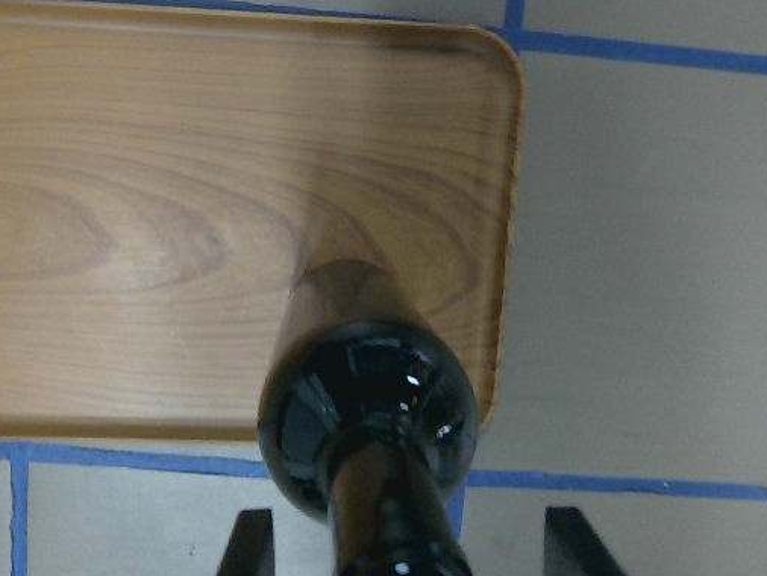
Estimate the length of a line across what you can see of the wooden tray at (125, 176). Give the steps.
True span ≈ 22.3 cm
Edges: (197, 437), (206, 11)
Apparent span = sqrt((206 - 197)^2 + (437 - 11)^2) = 426 px
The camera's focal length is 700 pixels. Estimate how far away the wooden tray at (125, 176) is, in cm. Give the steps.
Distance from the camera = focal length * true span / apparent span = 700 * 22.3 / 426 = 36.6 cm
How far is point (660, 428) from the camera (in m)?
0.404
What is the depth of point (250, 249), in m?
0.369
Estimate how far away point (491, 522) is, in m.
0.408
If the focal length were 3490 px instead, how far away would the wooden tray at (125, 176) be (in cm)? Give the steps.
Distance from the camera = focal length * true span / apparent span = 3490 * 22.3 / 426 = 182.7 cm
